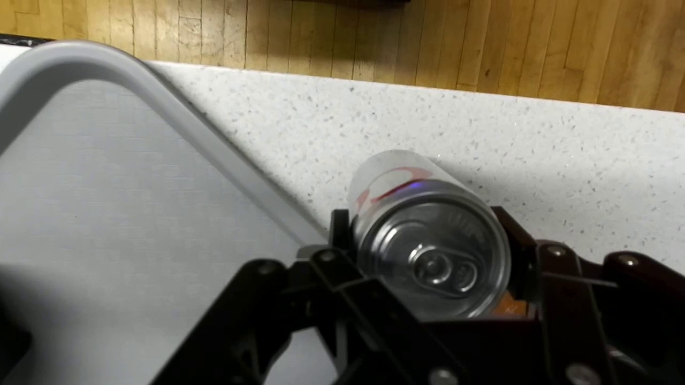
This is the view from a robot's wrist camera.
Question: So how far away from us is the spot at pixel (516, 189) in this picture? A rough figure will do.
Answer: That's 26 centimeters.

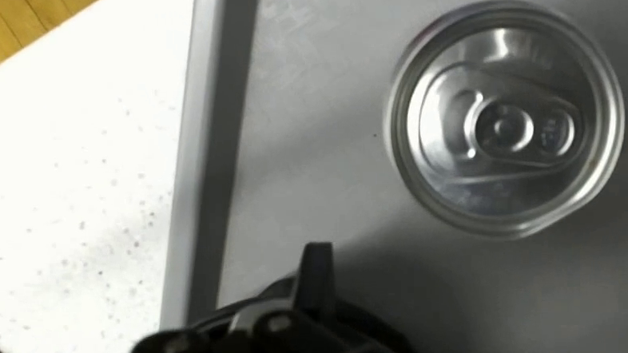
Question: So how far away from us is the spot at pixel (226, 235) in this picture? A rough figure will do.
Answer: That's 26 centimeters.

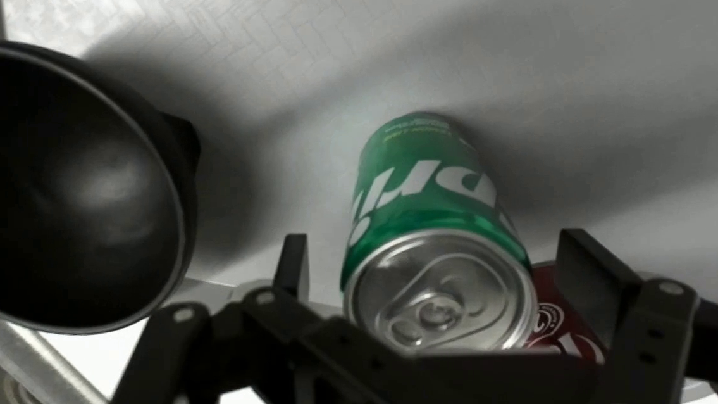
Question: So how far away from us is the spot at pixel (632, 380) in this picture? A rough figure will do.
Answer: That's 8 centimeters.

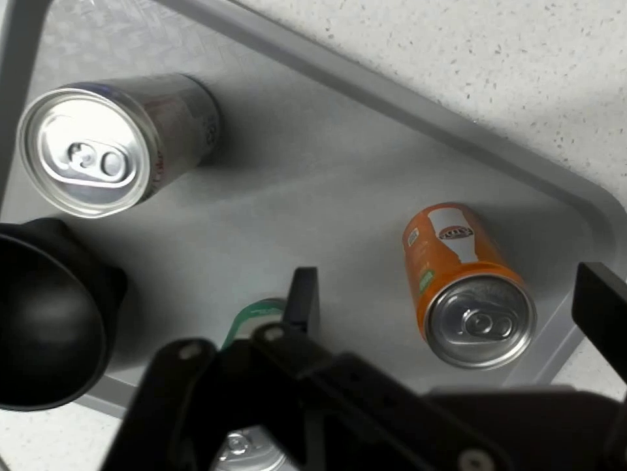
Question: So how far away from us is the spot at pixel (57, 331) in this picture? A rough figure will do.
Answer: That's 35 centimeters.

